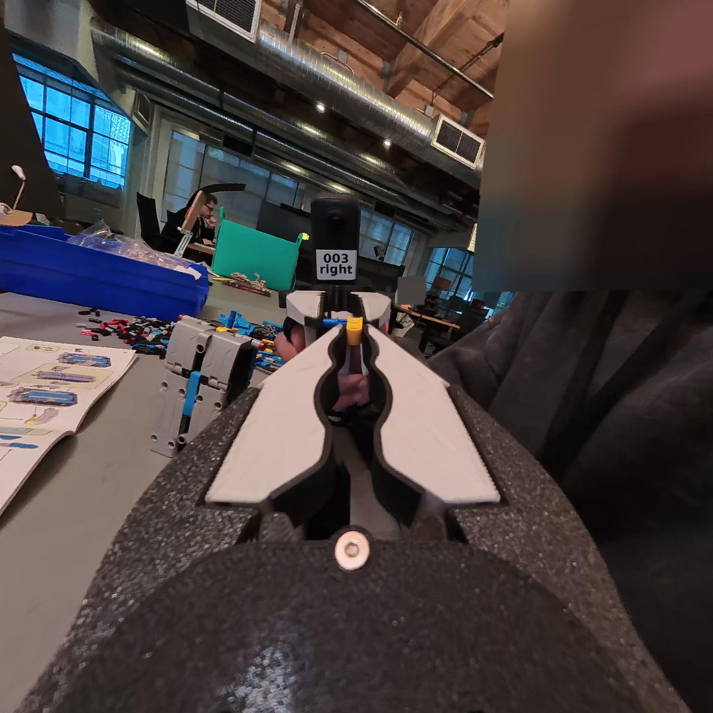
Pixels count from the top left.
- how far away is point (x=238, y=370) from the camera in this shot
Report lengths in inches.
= 9.6
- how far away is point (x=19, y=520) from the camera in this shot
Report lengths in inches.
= 6.8
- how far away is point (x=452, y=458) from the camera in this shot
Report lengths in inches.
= 2.8
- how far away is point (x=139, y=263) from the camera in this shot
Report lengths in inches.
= 20.4
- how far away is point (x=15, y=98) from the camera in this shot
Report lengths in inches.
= 16.7
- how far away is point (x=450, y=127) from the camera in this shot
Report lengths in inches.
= 135.8
